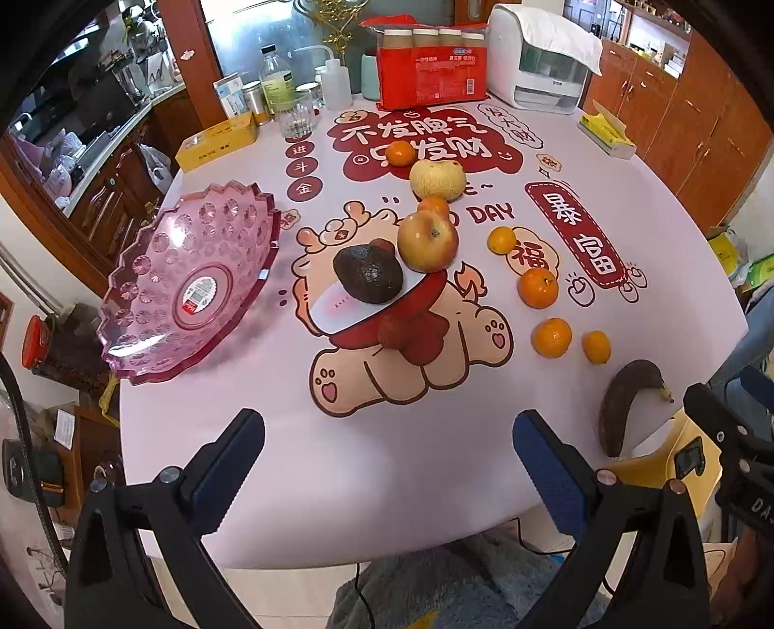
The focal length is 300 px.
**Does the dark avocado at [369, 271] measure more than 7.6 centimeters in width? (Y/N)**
N

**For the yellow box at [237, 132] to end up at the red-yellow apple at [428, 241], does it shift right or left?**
Right

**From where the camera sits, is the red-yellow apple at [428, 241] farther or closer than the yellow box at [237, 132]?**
Closer

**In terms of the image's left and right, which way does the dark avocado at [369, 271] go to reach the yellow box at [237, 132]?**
Left

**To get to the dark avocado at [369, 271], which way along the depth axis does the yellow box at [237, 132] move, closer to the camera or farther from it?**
Closer

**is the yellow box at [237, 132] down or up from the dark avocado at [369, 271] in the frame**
Up

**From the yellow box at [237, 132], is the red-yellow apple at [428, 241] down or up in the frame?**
Down

